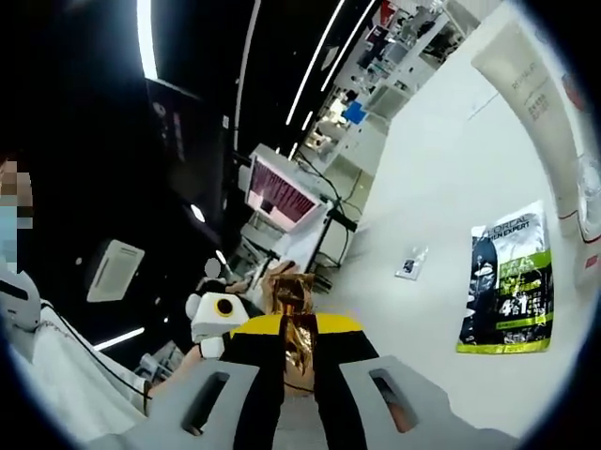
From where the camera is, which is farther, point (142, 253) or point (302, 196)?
point (142, 253)

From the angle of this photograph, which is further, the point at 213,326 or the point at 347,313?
the point at 347,313

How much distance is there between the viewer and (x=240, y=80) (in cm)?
244.3

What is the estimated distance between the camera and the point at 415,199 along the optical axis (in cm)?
38.6

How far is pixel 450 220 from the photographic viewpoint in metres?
0.254

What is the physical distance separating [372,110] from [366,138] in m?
0.661

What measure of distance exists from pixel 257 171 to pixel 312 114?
18.486 ft

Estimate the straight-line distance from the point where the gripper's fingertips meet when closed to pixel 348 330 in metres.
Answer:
0.049

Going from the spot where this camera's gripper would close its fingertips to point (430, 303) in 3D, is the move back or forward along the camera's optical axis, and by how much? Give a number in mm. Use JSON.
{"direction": "forward", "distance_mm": 86}

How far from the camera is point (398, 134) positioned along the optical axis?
70.2 cm

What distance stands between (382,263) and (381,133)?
232.4 centimetres

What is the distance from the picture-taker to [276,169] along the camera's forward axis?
20.37 inches

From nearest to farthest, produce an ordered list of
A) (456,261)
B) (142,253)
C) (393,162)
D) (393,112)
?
(456,261)
(393,162)
(393,112)
(142,253)

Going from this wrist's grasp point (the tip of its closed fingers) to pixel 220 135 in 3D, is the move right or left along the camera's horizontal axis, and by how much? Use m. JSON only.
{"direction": "left", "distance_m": 0.191}

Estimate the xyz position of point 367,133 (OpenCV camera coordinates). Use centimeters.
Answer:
(91.8, -120.6, 227.5)

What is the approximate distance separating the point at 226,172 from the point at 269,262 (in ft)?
3.594

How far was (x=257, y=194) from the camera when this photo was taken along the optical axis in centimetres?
69.6

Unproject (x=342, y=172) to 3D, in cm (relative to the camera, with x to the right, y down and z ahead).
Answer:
(86.7, -104.0, 365.7)

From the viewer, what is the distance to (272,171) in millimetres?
528

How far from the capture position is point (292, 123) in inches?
209.67

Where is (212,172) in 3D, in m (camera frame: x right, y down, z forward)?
(-0.259, -0.167, 0.559)

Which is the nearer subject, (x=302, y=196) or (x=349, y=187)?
(x=302, y=196)

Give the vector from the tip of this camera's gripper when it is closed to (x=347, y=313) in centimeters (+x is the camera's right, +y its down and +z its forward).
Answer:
(10.0, 13.6, 26.8)

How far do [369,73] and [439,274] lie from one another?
5.642m

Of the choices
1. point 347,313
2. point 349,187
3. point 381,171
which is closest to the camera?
point 347,313

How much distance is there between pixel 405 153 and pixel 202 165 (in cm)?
65.9

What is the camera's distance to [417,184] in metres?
0.407
